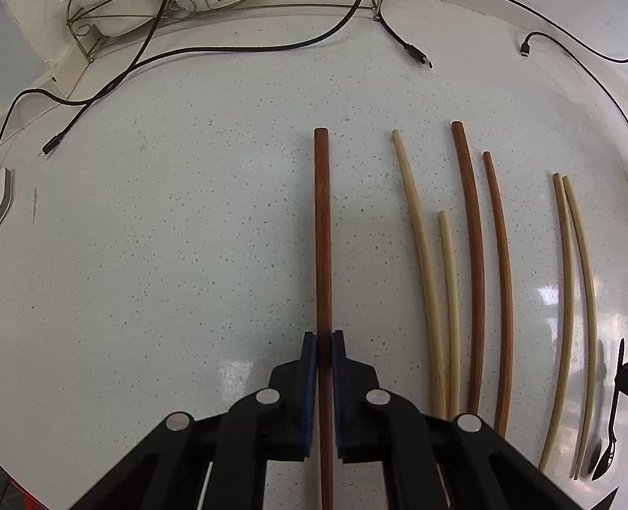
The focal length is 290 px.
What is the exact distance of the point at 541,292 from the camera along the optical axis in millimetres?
137

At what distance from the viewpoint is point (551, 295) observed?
5.38 inches

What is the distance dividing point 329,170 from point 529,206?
0.438ft

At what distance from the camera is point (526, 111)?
17.3 centimetres

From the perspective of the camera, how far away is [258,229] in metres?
0.15

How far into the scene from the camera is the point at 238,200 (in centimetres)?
15.0

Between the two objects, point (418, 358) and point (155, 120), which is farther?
point (155, 120)

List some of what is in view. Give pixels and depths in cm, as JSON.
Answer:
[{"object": "dark brown chopstick", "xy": [322, 239], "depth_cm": 14.2}, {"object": "speckled white counter", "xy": [167, 263], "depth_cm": 14.2}]

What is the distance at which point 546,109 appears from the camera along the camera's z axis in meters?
0.18

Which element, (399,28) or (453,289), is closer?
(453,289)

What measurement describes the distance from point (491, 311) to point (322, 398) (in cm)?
10.1

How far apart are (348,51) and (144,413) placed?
27.6 cm

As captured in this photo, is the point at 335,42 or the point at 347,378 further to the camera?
the point at 335,42

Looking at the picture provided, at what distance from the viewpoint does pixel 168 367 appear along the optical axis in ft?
0.42

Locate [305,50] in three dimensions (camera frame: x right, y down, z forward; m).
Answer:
(-0.009, -0.157, 0.180)

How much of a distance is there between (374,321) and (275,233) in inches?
2.60

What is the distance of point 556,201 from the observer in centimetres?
15.2

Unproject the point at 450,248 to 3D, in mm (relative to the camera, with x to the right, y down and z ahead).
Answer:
(72, -4, 141)
